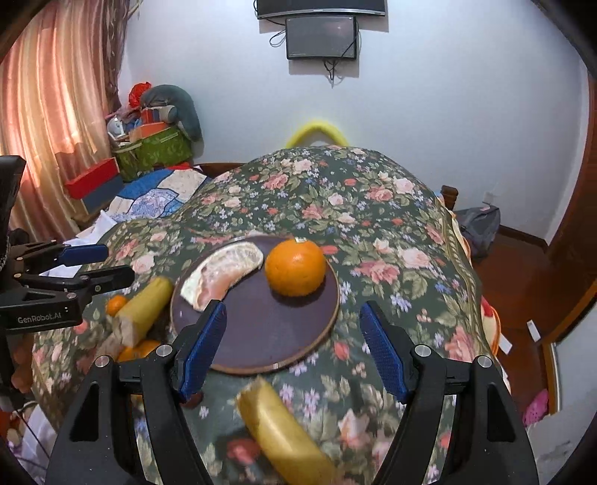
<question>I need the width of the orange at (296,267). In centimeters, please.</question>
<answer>6.5</answer>
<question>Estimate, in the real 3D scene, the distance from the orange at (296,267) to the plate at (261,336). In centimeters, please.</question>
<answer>8.0</answer>
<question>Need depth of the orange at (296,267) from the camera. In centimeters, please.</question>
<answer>23.0</answer>
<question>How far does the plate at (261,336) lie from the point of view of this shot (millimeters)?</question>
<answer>223</answer>
